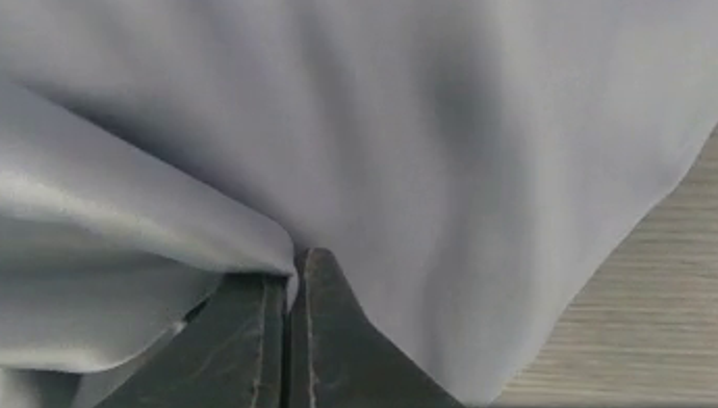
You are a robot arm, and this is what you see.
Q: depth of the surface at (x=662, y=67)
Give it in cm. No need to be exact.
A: 22 cm
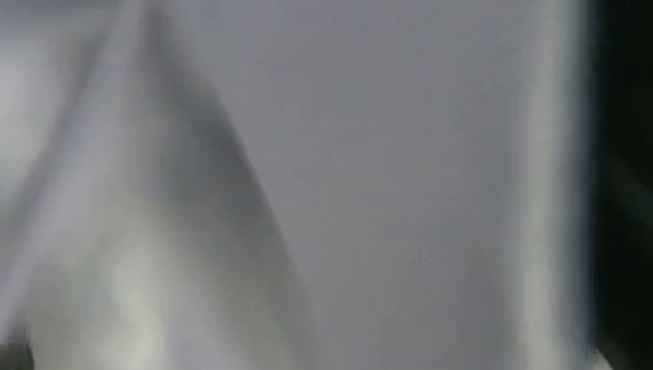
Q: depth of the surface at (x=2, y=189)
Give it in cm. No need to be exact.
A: 16 cm
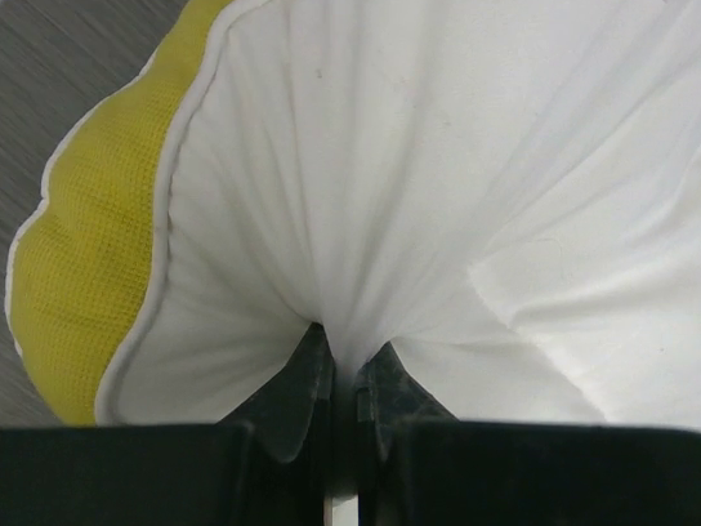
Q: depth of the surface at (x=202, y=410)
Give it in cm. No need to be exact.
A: 13 cm
